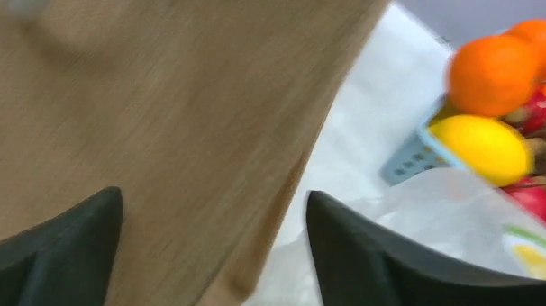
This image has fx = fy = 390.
Q: Counting pixel columns from the left edge, does the orange fruit at pixel (492,70) come before the middle column?
A: no
Q: Judging by the camera image, is 'the gripper is not to the left of the lemon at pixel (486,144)' false or true?
A: false
Q: To place a caption next to the lemon inside the gap between the lemon and the gripper, should it sit to the left or right of the lemon?
A: left
